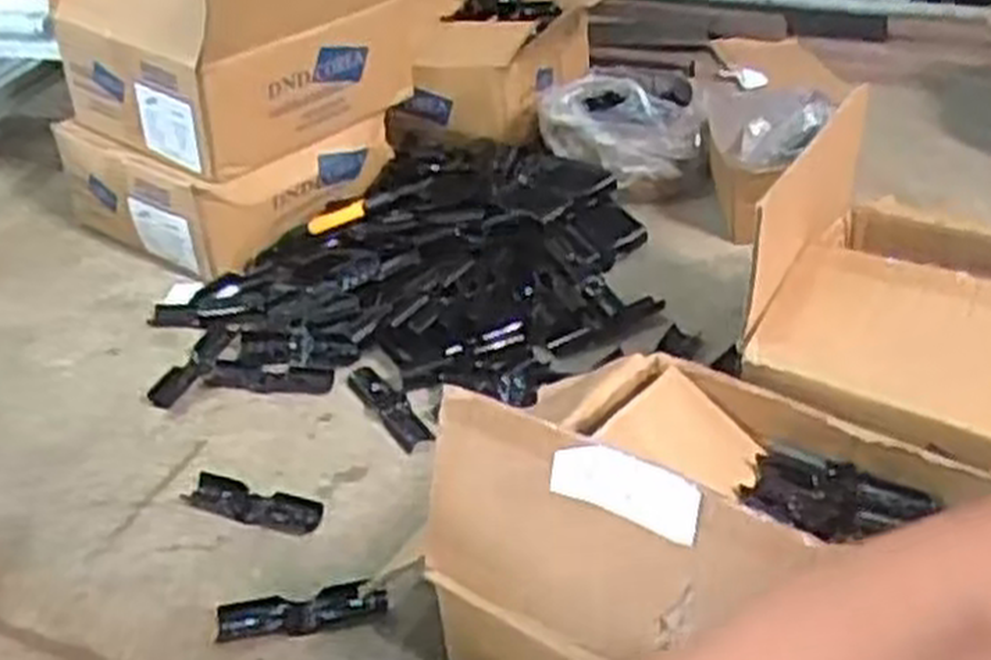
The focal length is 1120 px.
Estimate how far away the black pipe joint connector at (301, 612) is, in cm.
88.1
